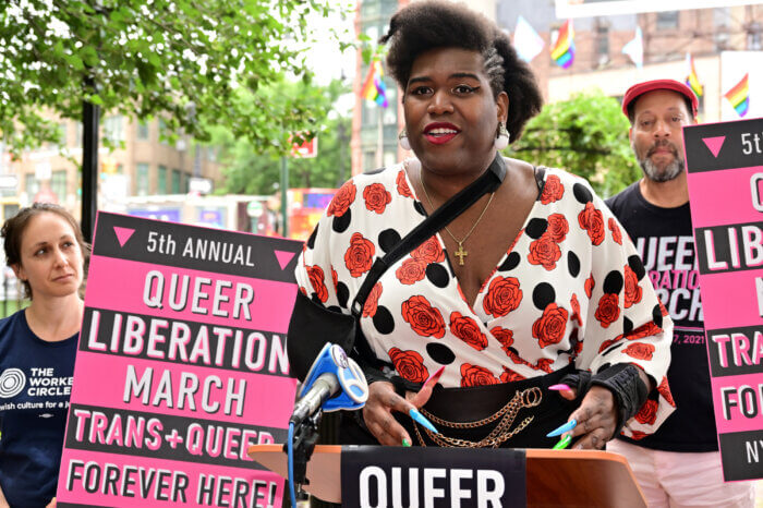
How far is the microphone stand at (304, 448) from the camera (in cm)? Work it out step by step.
Opposite edges: (318, 411), (299, 495)
Physical size ~ 15.0 cm
Apparent size = sqrt((318 - 299)**2 + (495 - 411)**2) = 86 px
Focal length ~ 920 px
Distance = focal length * physical size / apparent size = 920 * 15.0 / 86 = 160.5 cm
